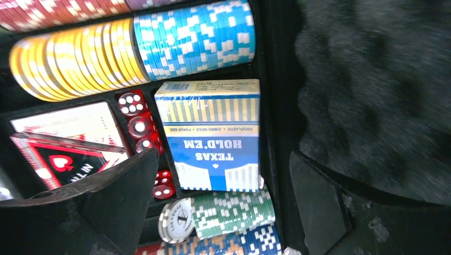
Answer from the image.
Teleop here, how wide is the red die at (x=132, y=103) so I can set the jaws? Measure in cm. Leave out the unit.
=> 1.7
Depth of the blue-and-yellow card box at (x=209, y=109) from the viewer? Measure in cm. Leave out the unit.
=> 14.8
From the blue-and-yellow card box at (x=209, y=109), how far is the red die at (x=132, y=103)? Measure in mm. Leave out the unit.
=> 56
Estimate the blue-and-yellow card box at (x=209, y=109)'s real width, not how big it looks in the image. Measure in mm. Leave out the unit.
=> 65
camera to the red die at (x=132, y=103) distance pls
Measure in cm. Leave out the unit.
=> 16.0
